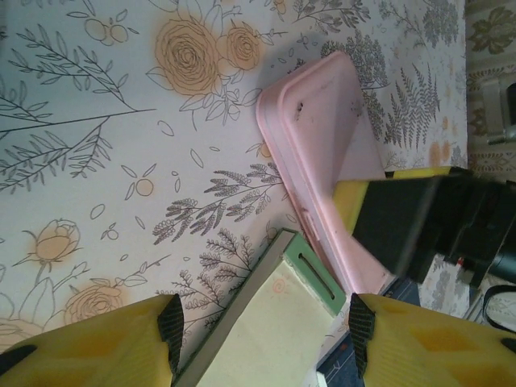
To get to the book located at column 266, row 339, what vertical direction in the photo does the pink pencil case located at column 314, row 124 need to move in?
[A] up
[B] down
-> [B]
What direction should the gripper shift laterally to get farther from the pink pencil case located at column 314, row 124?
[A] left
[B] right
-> [A]
